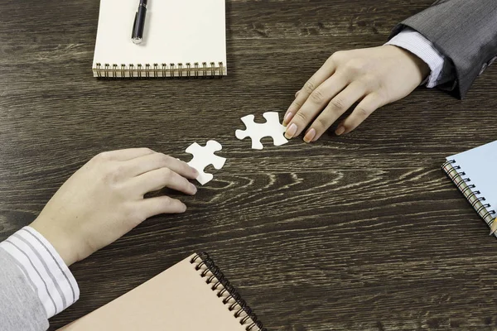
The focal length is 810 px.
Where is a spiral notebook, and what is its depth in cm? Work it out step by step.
Location: (176, 303)
Endpoints: (60, 329), (238, 296)
Size in pixels = sqrt((238 - 60)^2 + (329 - 296)^2) = 181 px
True size ≈ 17.2 cm
Depth = focal length * true size / size in pixels = 810 * 17.2 / 181 = 77.0 cm
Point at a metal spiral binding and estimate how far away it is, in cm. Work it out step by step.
Location: (160, 70)
Endpoints: (94, 70), (223, 70)
Size in pixels = 223 - 94 = 129 px
True size ≈ 14.3 cm
Depth = focal length * true size / size in pixels = 810 * 14.3 / 129 = 89.8 cm
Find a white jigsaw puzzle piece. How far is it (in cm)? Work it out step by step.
Location: (262, 130)
Endpoints: (235, 131), (285, 129)
Size in pixels = sqrt((285 - 235)^2 + (131 - 129)^2) = 50 px
True size ≈ 5.4 cm
Depth = focal length * true size / size in pixels = 810 * 5.4 / 50 = 87.5 cm
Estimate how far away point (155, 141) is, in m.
0.864
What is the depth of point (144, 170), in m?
0.821
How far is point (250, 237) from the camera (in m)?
0.808
